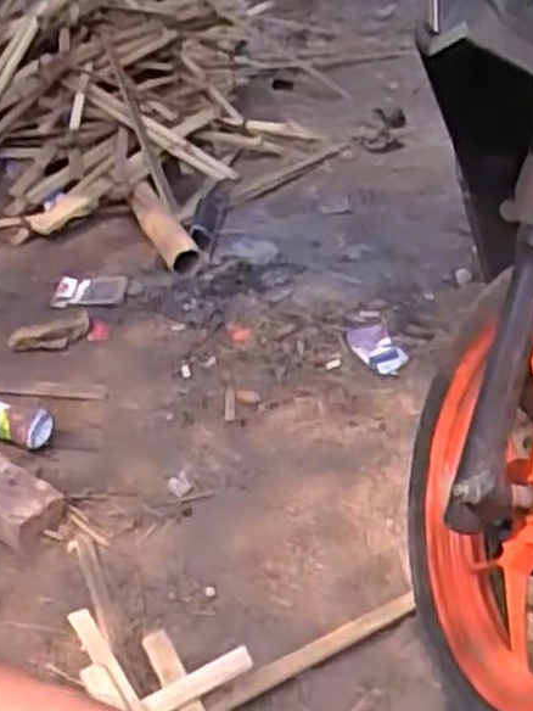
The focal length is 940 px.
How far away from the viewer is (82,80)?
2.182 m

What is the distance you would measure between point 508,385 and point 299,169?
4.473 feet

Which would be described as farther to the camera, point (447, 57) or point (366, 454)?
point (366, 454)

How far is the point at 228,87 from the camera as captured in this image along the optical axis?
101.69 inches

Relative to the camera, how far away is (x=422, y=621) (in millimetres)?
1029

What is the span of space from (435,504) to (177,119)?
1399 millimetres

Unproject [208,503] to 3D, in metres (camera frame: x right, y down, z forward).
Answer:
(-0.076, 0.193, 1.231)

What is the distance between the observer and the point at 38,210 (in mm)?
2000

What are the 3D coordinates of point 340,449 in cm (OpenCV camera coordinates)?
(9.9, 12.8, 130.4)

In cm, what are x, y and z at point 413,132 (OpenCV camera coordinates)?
(34.9, -53.7, 229.4)

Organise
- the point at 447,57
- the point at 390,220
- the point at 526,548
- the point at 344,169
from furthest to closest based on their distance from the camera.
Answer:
the point at 344,169, the point at 390,220, the point at 526,548, the point at 447,57

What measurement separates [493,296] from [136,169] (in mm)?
1164

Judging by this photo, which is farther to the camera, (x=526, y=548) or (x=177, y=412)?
(x=177, y=412)

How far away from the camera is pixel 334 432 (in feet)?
4.353

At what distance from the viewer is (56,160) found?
2125mm

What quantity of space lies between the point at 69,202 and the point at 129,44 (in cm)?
52.3

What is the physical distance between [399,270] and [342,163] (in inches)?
22.45

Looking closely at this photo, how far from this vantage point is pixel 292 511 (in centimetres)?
121.1

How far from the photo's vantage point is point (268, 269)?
5.556 feet

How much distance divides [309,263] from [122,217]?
0.457 meters

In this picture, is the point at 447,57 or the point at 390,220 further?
the point at 390,220

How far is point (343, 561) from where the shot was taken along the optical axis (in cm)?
114.8

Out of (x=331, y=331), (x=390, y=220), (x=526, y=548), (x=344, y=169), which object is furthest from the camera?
(x=344, y=169)
